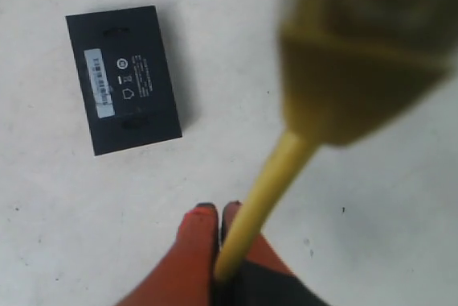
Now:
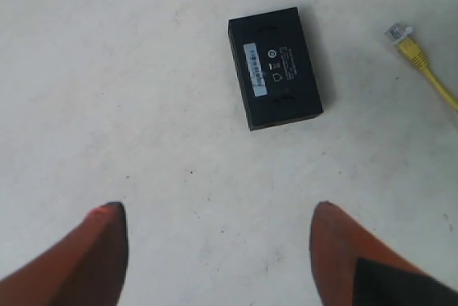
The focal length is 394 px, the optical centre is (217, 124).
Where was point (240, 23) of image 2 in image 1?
[81, 22]
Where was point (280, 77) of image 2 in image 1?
[131, 94]
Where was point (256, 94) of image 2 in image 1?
[100, 115]
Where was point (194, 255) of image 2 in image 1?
out of view
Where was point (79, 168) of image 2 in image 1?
out of view
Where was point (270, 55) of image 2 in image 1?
[119, 66]
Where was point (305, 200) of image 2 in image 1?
[161, 234]
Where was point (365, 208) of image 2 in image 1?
hidden
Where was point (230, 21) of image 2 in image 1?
[67, 17]
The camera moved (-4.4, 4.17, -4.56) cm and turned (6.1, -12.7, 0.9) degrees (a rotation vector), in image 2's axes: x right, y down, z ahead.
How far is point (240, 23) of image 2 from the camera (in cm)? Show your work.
Match in image 1: (81, 22)
Lens distortion: small
Without the rotation = (81, 22) rotated by (-6.1, 12.7, -0.9) degrees = (174, 71)
Disparity in x = 174 - 240 = -66 px
Pixels from centre = 174 - 217 = -43 px
Depth = (focal length · move right - pixels from centre · move ahead) / disparity = (394 · (-4.4) - (-43) · (-4.56)) / (-66) = (-1733.6 - 196.08) / (-66) = -1929.68 / (-66) = 29.2 cm
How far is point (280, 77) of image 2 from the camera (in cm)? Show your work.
Match in image 1: (131, 94)
Lens distortion: small
Without the rotation = (131, 94) rotated by (-6.1, 12.7, -0.9) degrees = (220, 137)
Disparity in x = 220 - 280 = -60 px
Pixels from centre = 220 - 217 = 3 px
Depth = (focal length · move right - pixels from centre · move ahead) / disparity = (394 · (-4.4) - 3 · (-4.56)) / (-60) = (-1733.6 - (-13.68)) / (-60) = -1719.92 / (-60) = 28.7 cm
